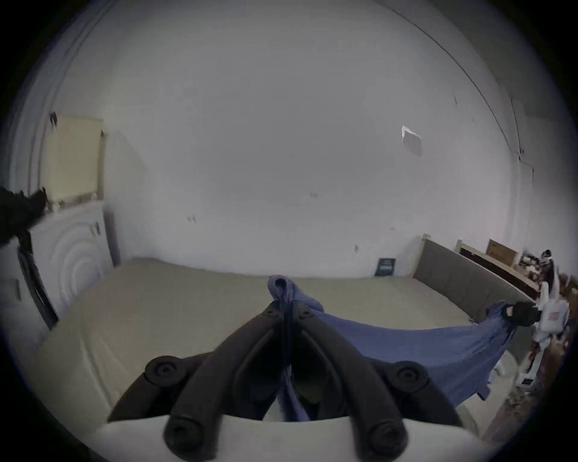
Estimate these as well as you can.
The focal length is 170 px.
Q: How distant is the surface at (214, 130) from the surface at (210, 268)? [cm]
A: Around 74.2 centimeters, point to point.
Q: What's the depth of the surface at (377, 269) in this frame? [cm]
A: Estimated at 110.6 centimeters.
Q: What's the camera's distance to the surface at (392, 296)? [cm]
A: I'd say 82.3 centimeters.
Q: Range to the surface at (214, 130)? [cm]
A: Somewhere near 69.8 centimeters.
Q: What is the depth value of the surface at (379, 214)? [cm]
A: Approximately 98.7 centimeters.
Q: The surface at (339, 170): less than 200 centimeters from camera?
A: Yes.
